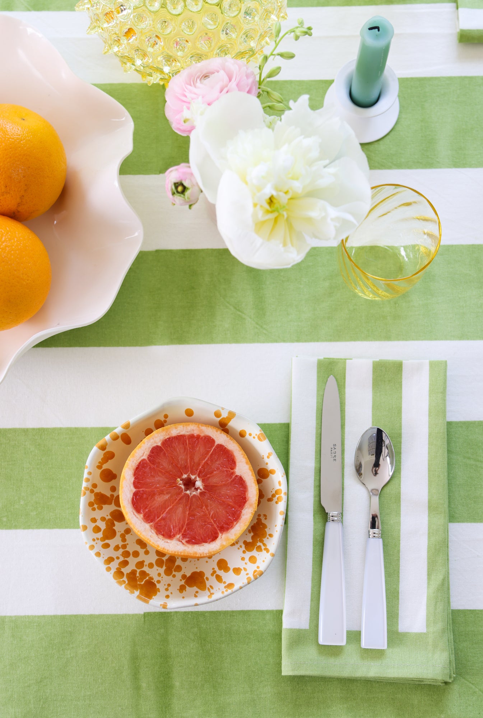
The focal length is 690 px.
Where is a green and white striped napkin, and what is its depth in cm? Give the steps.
Location: (399, 521)
Endpoints: (371, 360), (374, 679)
Size in the image = sqrt((374 - 371)^2 + (679 - 360)^2) = 319 px
Real size ≈ 24.5 cm
Depth = focal length * real size / size in the image = 690 * 24.5 / 319 = 53.0 cm
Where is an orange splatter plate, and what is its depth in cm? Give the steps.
Location: (155, 563)
Endpoints: (82, 530), (286, 494)
Size in the image = sqrt((286 - 82)^2 + (530 - 494)^2) = 207 px
Real size ≈ 15.1 cm
Depth = focal length * real size / size in the image = 690 * 15.1 / 207 = 50.3 cm
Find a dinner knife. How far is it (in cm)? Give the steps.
Location: (333, 522)
Endpoints: (331, 376), (331, 643)
Size in the image = 643 - 376 = 267 px
Real size ≈ 20.2 cm
Depth = focal length * real size / size in the image = 690 * 20.2 / 267 = 52.2 cm
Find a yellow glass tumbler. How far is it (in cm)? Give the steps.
Location: (391, 243)
Endpoints: (361, 295), (419, 193)
Size in the image = sqrt((419 - 361)^2 + (295 - 193)^2) = 117 px
Real size ≈ 9.0 cm
Depth = focal length * real size / size in the image = 690 * 9.0 / 117 = 53.1 cm
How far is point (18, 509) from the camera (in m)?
0.551
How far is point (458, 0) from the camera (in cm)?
55.7
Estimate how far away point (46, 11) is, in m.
0.562
